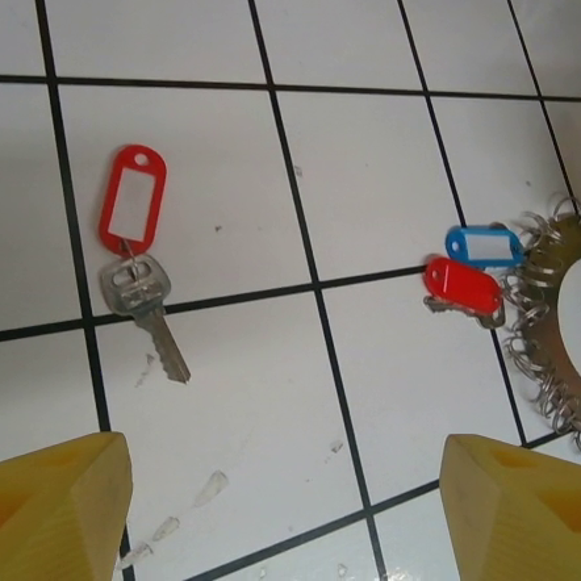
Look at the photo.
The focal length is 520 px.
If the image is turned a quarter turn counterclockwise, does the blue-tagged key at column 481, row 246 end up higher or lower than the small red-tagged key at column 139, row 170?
Higher
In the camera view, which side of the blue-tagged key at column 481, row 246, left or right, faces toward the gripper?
Left
